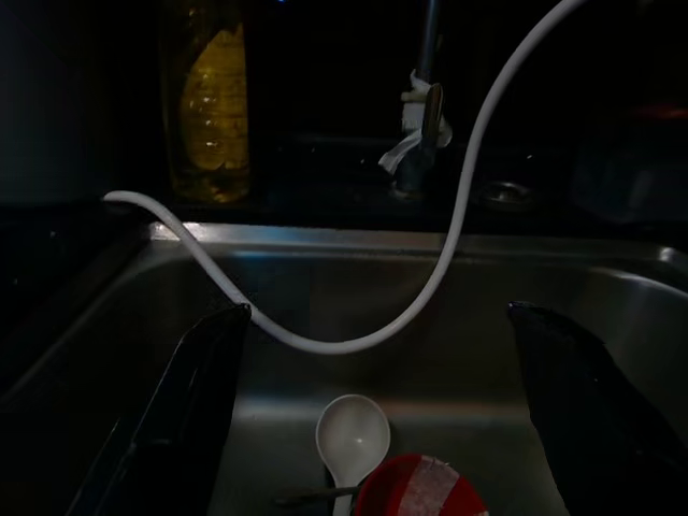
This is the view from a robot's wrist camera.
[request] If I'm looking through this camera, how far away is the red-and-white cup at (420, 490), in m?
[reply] 0.378 m
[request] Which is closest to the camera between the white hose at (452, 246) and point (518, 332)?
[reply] point (518, 332)
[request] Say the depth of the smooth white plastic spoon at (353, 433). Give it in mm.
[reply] 445 mm
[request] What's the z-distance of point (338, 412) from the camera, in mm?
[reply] 449 mm
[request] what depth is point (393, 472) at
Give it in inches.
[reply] 14.2 in
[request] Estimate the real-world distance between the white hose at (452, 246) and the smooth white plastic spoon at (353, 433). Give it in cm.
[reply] 21.7 cm
